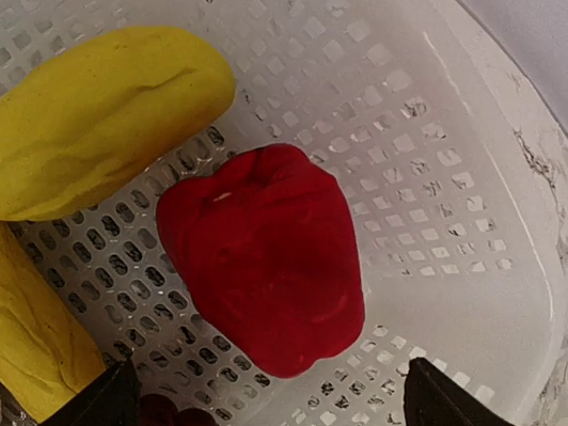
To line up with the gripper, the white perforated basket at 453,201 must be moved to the left in this image.
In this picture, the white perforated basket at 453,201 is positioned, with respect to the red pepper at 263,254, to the right.
